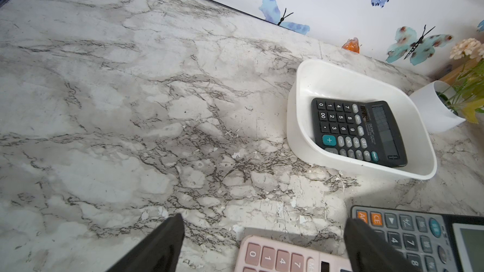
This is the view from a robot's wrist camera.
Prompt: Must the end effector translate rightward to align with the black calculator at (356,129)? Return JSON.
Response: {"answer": true}

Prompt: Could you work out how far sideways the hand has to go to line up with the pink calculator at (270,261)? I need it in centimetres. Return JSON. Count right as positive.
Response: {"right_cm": 0.9}

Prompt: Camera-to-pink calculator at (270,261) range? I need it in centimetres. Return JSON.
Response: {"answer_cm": 20.7}

